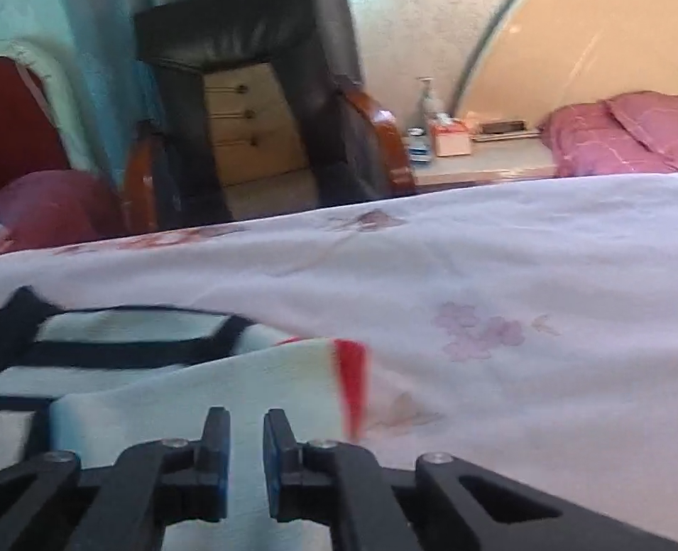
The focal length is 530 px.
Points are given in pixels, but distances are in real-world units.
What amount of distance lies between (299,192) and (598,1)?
1.109 m

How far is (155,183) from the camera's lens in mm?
1098

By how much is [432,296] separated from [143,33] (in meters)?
1.213

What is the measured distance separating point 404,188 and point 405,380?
895 mm

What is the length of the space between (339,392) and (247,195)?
43.61 inches

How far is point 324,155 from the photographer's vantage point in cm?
135.7

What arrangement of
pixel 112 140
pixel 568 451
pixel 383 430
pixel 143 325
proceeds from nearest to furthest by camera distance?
1. pixel 568 451
2. pixel 383 430
3. pixel 143 325
4. pixel 112 140

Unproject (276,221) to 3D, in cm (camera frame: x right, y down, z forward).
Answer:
(-4.4, -3.9, 37.4)

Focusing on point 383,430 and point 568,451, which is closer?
point 568,451

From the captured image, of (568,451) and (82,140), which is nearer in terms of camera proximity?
(568,451)

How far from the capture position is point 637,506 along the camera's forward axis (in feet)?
0.522

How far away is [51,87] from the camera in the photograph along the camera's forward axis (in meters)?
1.425

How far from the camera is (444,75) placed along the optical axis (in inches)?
60.35

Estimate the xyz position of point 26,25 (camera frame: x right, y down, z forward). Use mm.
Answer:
(-967, -834, 1351)

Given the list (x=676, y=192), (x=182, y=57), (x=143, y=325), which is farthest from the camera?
(x=182, y=57)

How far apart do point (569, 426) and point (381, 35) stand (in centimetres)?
148.6

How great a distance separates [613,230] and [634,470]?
0.182 metres

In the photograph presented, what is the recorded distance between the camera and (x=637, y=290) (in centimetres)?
25.8

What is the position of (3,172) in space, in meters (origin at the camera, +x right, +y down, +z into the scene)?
(-1.151, -0.376, 1.550)

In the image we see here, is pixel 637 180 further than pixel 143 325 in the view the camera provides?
Yes

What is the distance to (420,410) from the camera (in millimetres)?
216

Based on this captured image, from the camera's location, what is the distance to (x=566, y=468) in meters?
0.180

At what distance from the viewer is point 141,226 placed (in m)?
0.997
